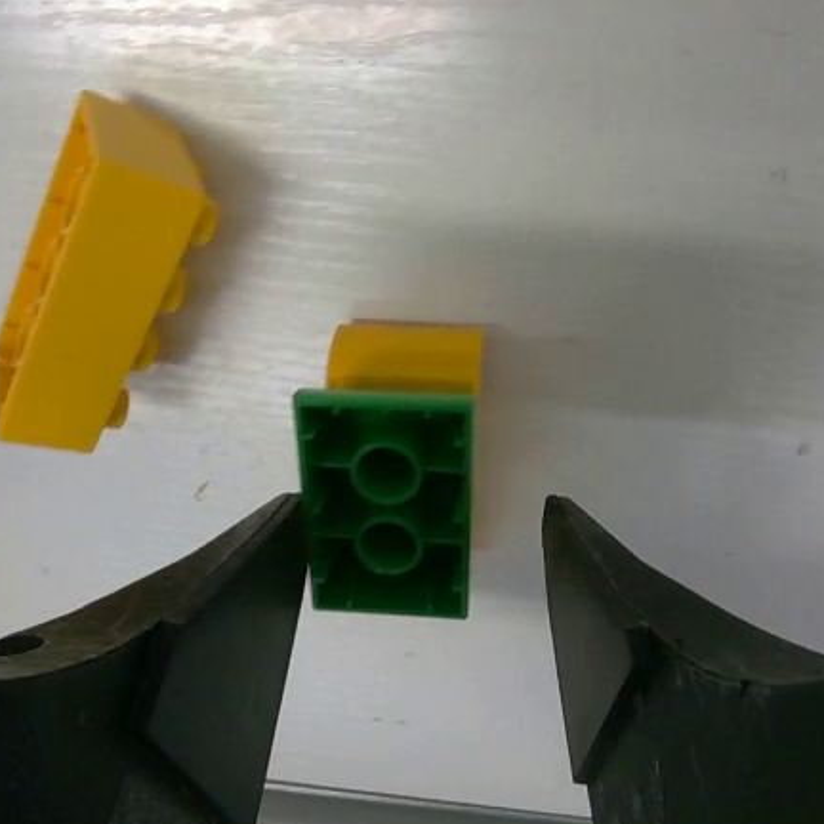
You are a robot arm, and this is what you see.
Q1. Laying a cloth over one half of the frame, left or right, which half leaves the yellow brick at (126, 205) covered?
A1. left

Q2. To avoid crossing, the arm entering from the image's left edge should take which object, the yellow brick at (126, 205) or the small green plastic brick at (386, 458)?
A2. the yellow brick

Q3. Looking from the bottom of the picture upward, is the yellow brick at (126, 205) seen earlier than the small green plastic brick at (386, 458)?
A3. no

